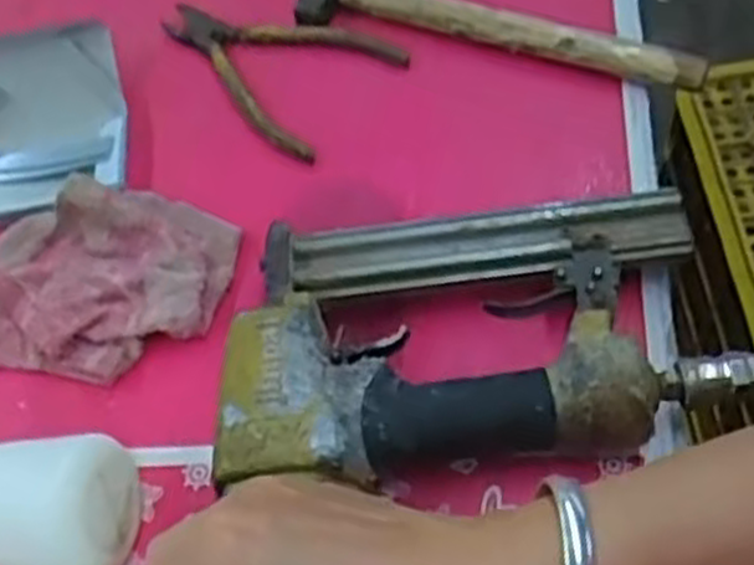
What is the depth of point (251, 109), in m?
0.597
